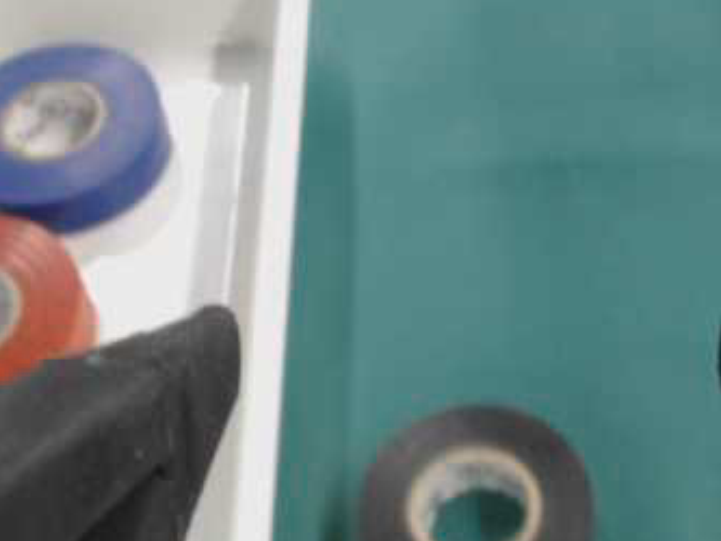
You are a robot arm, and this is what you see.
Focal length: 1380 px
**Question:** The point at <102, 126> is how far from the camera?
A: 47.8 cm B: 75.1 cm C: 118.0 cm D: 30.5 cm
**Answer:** A

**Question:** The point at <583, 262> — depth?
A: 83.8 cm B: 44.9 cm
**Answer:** B

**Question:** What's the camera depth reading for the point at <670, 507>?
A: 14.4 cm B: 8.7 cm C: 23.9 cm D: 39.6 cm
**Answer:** D

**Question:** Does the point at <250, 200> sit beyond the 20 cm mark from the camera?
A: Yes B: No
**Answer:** A

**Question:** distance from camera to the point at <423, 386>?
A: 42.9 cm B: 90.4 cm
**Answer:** A

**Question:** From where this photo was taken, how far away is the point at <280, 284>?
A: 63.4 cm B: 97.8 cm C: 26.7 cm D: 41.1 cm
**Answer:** D

